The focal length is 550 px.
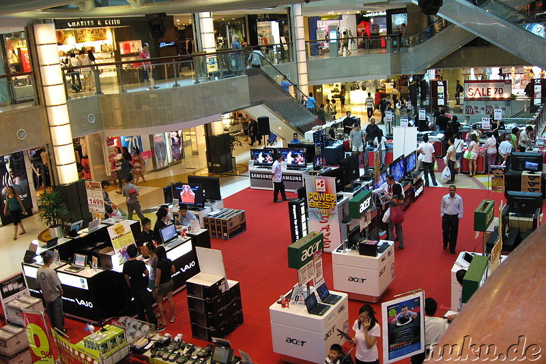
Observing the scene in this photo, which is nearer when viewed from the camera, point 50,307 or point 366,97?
point 50,307

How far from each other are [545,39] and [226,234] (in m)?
13.4

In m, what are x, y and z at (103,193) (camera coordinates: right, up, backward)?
(-4.07, -0.29, -13.08)

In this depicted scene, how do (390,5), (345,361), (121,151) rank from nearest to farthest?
1. (345,361)
2. (121,151)
3. (390,5)

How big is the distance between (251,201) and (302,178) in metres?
1.73

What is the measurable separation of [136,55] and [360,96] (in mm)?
16313

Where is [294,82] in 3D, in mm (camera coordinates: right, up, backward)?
(973, 4525, -24672)

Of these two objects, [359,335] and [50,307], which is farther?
[50,307]

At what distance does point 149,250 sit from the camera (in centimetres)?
948

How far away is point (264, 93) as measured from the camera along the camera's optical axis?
792 inches

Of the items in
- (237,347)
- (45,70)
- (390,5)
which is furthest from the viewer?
(390,5)

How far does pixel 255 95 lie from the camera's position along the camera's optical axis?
1975 centimetres

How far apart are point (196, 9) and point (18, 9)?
18.1 feet

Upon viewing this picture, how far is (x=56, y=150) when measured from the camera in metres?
14.2

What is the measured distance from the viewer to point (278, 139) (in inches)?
961

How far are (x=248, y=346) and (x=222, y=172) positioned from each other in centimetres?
1229

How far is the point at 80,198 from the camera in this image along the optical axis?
1462 centimetres

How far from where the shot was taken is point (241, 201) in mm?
16609

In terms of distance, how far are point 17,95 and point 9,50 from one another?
6.86 meters

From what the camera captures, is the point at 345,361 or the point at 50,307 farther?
the point at 50,307

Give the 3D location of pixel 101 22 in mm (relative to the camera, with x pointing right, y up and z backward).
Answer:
(-7055, 6578, -22406)

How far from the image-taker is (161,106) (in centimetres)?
1602

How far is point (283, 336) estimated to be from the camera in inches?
311
